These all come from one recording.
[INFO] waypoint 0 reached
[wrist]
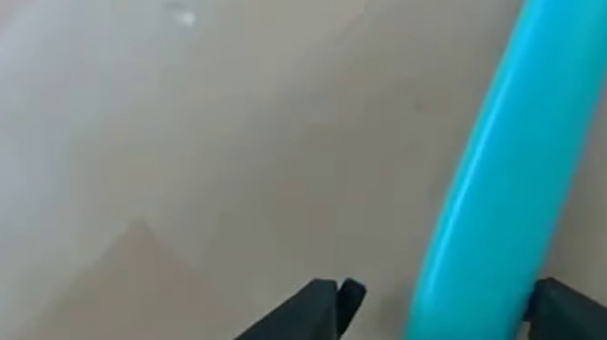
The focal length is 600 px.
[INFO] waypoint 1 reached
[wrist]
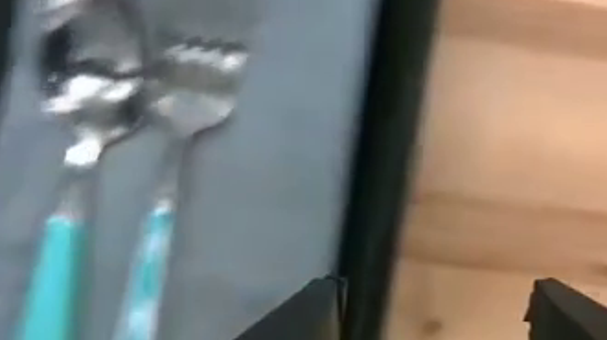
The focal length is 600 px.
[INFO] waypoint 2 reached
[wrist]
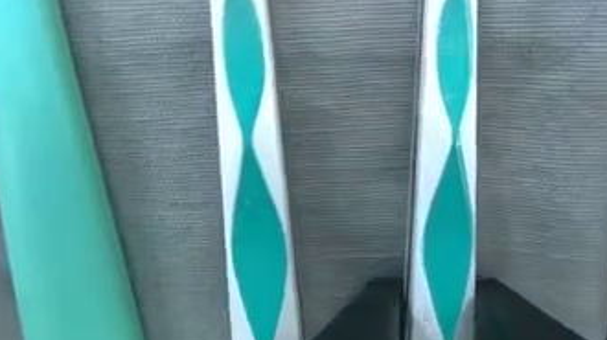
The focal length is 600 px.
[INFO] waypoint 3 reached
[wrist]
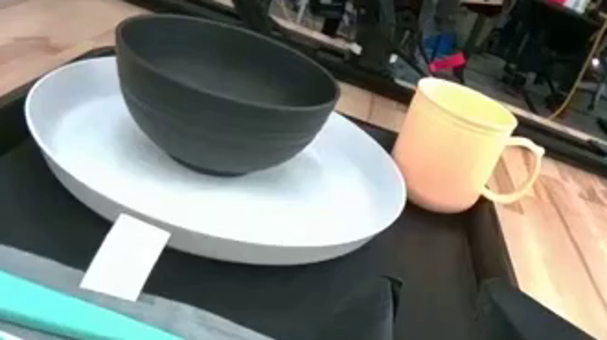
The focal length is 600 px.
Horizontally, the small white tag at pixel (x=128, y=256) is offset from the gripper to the left.
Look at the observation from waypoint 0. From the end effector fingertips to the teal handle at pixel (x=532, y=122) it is 0.037 m.
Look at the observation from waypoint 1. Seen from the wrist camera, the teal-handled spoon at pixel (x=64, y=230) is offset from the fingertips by 0.123 m to the left.
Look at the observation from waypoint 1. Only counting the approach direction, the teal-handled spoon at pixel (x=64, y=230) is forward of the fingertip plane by 0.095 m.
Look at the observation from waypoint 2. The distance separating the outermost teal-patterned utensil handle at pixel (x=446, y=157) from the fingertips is 0.030 m.
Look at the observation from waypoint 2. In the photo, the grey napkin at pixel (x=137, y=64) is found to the left of the gripper.
